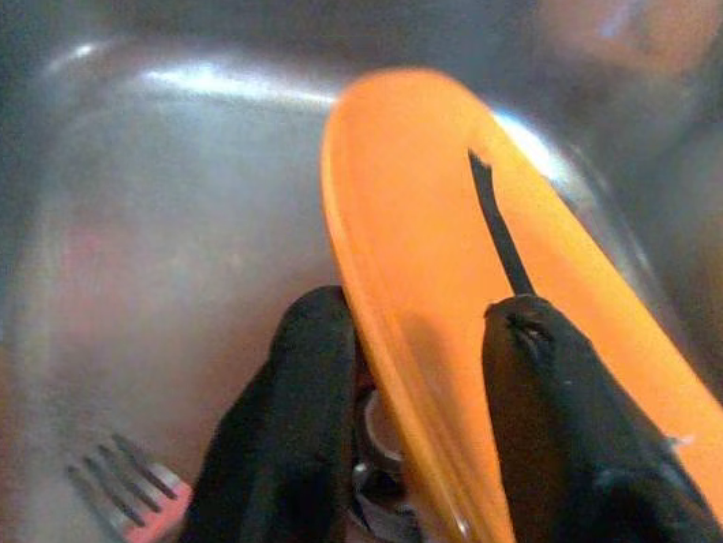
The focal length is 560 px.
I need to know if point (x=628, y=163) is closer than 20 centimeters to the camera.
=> No
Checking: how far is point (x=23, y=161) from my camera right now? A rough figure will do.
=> It's roughly 19 centimeters from the lens.
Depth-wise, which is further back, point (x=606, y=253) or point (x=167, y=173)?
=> It would be point (x=606, y=253).
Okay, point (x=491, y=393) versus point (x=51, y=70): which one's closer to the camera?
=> Point (x=491, y=393).
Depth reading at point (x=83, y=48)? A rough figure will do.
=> The depth is 20 centimeters.
